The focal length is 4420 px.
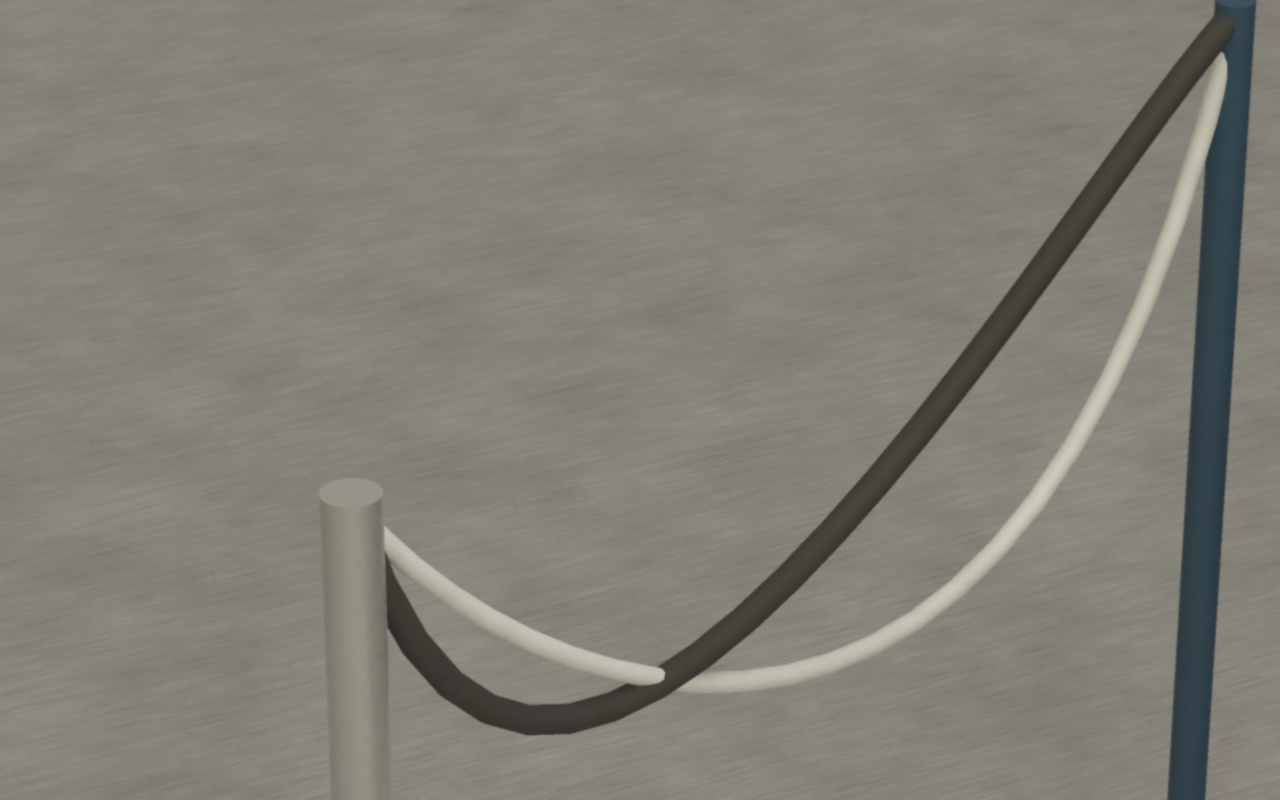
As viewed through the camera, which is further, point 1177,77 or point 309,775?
point 309,775

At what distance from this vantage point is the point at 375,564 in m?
1.34

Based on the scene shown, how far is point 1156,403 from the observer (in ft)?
7.25

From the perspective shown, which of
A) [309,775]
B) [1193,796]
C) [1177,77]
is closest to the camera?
[1177,77]

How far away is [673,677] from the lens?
4.783ft

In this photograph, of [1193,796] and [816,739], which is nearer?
[1193,796]

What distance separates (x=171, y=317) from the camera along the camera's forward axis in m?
2.30

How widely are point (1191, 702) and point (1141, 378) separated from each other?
58.7 centimetres

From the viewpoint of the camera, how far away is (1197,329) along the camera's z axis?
1597 millimetres

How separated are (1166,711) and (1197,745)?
270mm

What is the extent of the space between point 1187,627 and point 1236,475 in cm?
50.0

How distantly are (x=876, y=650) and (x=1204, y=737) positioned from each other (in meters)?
0.20

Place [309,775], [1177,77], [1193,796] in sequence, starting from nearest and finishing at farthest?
[1177,77] < [1193,796] < [309,775]

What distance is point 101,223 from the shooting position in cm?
240.7

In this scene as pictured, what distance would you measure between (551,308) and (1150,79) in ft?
1.52

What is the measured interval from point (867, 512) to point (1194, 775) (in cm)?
24.7

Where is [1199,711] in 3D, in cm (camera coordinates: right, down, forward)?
(21.1, 11.7, 166.4)

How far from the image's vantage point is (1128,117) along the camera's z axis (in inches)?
99.85

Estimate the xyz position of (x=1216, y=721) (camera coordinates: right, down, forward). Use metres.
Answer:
(0.252, 0.140, 1.931)

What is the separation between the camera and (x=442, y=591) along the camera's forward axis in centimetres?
137.2

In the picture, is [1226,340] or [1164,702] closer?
[1226,340]

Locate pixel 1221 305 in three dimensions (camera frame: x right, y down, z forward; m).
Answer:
(0.209, -0.034, 1.588)

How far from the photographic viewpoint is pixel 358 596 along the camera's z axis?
1.34 metres
